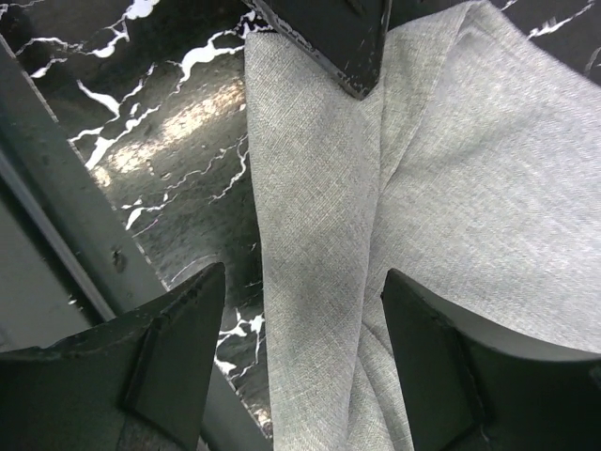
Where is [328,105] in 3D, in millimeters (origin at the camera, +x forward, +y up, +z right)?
(155, 52, 10)

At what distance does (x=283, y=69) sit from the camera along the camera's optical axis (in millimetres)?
150

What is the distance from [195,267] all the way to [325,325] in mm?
74

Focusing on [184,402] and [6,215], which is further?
[6,215]

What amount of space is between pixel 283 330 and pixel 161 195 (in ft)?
0.293

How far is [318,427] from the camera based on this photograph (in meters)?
0.165

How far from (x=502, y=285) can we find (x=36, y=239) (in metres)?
0.245

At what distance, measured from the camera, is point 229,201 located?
0.608ft

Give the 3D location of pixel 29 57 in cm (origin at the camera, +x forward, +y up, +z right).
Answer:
(17.2, 8.1, -13.0)

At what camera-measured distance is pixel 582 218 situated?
19.4 cm

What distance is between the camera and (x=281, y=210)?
15.9cm

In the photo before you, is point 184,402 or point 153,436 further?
point 184,402

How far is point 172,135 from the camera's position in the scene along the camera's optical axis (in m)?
0.180

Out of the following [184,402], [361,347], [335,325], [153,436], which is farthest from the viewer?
[361,347]

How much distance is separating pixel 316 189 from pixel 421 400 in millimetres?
88

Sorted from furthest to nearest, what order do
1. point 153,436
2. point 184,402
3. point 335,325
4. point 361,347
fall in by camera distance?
point 361,347 → point 335,325 → point 184,402 → point 153,436

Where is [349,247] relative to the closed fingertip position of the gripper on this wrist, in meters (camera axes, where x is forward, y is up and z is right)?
(0.009, 0.012, 0.021)

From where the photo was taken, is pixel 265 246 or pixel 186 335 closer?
pixel 186 335

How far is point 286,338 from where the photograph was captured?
167mm

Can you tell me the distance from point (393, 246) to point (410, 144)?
5.2cm

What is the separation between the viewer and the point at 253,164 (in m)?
0.162

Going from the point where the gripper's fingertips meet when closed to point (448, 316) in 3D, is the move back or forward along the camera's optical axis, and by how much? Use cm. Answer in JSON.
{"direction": "back", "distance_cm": 5.5}

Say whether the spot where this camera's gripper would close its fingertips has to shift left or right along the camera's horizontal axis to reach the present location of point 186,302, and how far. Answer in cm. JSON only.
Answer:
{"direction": "left", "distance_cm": 3.2}

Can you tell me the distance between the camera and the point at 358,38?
13.7cm

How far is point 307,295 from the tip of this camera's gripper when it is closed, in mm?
17

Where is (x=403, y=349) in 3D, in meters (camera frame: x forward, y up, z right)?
(0.119, -0.039, 0.032)

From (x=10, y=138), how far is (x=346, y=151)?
16.6 cm
